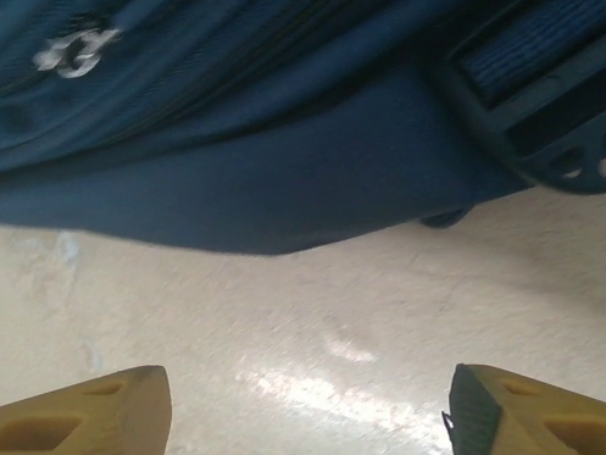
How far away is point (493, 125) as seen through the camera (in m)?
0.081

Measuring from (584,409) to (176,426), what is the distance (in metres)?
0.140

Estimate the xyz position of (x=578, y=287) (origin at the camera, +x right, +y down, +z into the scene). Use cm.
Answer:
(6.3, 1.4, 10.9)

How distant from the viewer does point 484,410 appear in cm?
7.9

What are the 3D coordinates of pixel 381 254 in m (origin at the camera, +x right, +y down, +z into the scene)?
(0.021, 0.007, 0.129)

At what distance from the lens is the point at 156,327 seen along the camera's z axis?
0.170 m

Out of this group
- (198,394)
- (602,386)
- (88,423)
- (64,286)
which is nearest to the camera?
(88,423)

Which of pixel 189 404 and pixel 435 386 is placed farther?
pixel 189 404

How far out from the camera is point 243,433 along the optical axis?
159 mm

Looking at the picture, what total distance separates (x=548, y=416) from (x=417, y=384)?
6.1 centimetres

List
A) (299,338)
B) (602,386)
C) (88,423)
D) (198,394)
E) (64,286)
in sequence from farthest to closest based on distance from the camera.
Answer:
(64,286) > (198,394) > (299,338) > (602,386) > (88,423)

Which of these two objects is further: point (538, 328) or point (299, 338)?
point (299, 338)

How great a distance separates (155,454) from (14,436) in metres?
0.026

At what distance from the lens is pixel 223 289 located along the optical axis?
0.507ft

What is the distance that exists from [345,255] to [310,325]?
0.024 metres

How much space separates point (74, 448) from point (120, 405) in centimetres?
1.1

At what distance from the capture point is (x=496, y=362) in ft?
0.393

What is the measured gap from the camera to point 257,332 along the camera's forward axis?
0.151 m

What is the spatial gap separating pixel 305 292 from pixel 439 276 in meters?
0.039

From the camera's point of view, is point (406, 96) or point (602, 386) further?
point (602, 386)

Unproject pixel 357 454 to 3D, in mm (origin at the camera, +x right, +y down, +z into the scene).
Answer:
(16, 66, 141)

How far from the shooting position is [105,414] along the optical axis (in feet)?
0.236

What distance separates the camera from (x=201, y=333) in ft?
0.529
